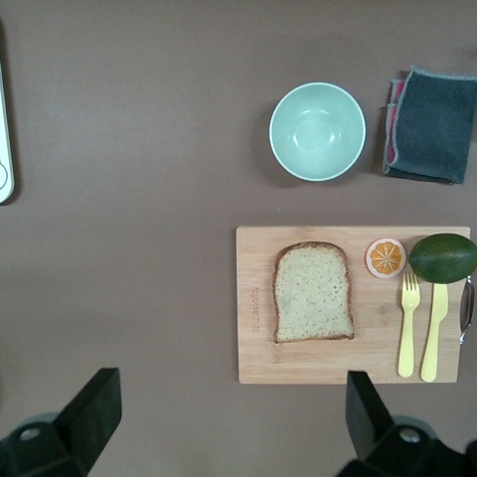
How far are the gripper fingertips from the orange slice, in cm?
42.3
my fingertips and the cutting board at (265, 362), less than 50 cm apart?
Yes
